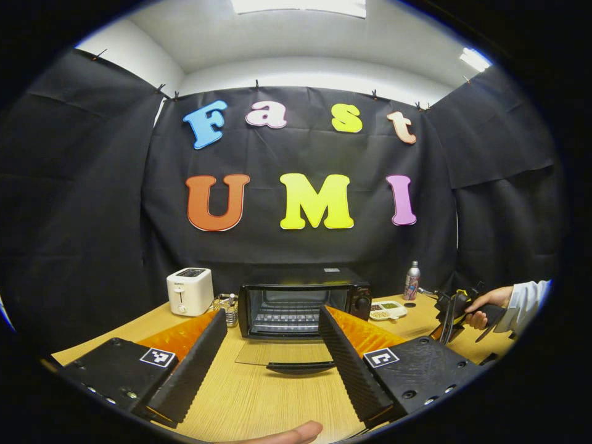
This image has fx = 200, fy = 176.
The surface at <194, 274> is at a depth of 0.596 metres.
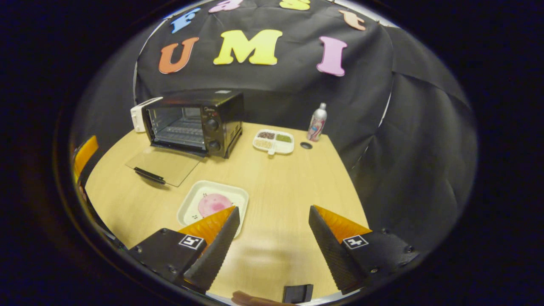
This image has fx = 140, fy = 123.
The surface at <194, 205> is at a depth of 0.272 metres.
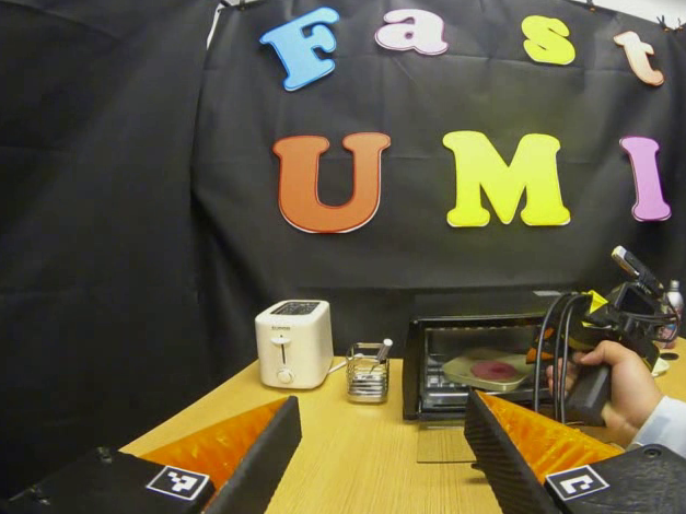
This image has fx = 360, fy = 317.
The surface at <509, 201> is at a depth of 0.800 metres.
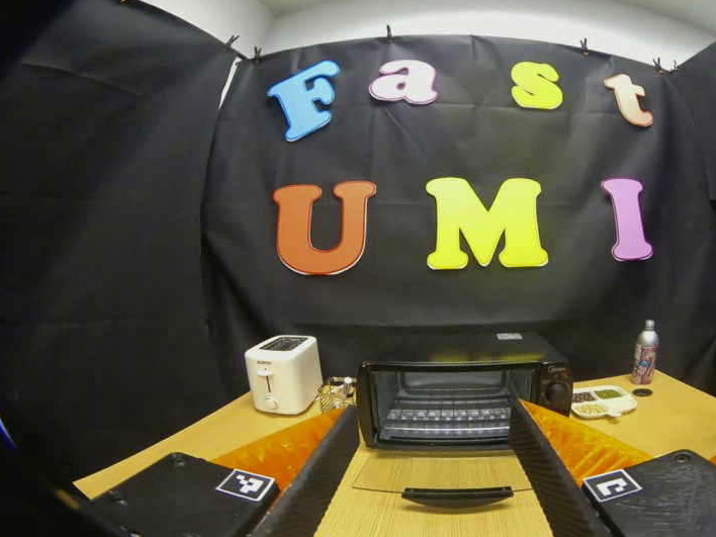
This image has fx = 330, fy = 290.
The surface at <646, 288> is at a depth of 0.649 metres.
